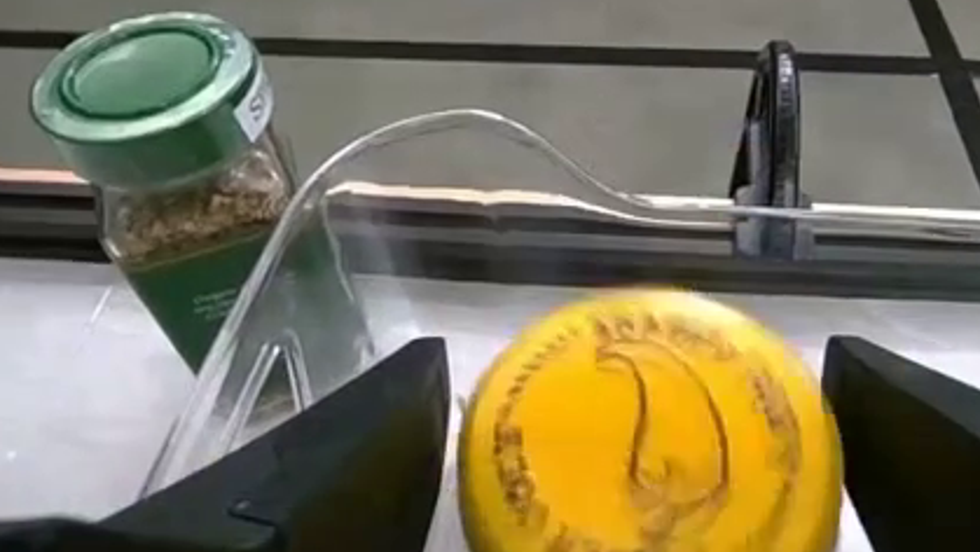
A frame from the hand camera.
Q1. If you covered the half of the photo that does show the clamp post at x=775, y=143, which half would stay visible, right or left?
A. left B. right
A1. A

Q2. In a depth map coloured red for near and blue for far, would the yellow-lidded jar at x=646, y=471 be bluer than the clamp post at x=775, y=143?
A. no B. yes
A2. A

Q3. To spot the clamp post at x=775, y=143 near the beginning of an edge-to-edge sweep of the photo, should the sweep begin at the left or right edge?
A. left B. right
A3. B

